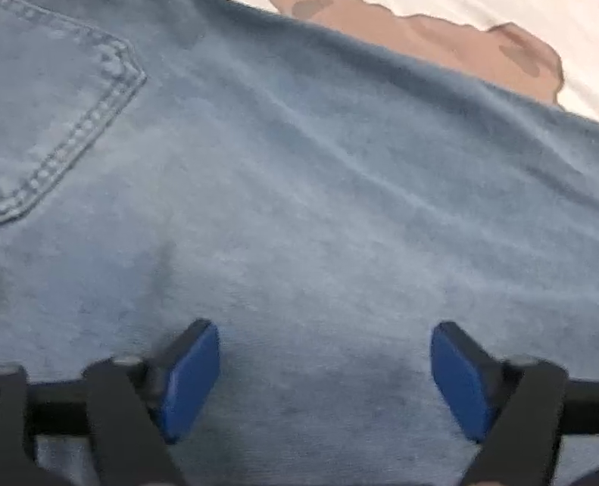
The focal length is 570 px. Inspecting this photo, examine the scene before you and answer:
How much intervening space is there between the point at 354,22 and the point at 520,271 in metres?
0.234

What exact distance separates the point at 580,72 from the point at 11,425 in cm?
42.3

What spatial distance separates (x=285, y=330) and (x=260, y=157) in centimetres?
7.9

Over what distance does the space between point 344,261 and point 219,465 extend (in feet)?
0.269

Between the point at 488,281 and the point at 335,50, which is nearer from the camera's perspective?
the point at 488,281

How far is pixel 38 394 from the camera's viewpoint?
0.090 meters

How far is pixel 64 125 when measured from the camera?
213 mm

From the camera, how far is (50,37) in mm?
247

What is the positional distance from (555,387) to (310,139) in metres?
0.161

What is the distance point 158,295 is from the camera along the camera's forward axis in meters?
0.172

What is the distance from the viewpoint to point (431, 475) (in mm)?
146

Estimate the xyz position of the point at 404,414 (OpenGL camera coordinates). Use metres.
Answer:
(0.030, -0.050, -0.156)

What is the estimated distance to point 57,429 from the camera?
0.091 meters

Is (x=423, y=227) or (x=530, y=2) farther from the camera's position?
(x=530, y=2)

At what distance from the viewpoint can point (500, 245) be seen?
0.201 m

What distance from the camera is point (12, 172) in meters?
0.190

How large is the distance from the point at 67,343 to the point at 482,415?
118 mm

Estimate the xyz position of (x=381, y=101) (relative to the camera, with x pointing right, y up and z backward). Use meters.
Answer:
(0.037, 0.065, -0.250)

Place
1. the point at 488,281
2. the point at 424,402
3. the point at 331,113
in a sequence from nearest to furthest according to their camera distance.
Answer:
1. the point at 424,402
2. the point at 488,281
3. the point at 331,113

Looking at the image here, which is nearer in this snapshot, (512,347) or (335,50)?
(512,347)

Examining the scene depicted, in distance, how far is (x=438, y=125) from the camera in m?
0.243

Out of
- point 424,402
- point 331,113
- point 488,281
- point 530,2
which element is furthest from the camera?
point 530,2

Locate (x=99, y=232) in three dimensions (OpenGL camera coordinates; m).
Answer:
(-0.068, 0.003, -0.183)
